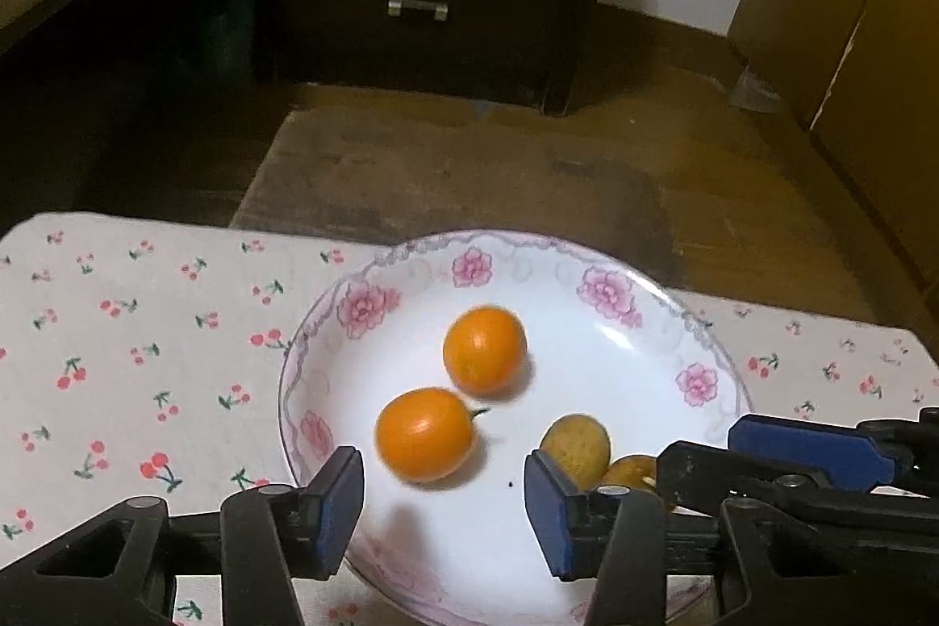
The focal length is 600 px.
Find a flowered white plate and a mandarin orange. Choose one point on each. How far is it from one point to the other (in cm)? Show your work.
Flowered white plate: pixel (617, 350), depth ≈ 26.8 cm
Mandarin orange: pixel (482, 350), depth ≈ 23.1 cm
Offset across the image ≈ 6.4 cm
Depth offset = 26.8 − 23.1 = 3.7 cm
Straight-line distance = √(offset across the image² + depth offset²) = √(6.4² + 3.7²) = 7.4 cm
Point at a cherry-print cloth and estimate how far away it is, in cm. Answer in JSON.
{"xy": [106, 360], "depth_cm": 23.6}
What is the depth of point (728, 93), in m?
1.226
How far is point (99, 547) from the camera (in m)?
0.079
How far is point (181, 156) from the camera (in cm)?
76.4
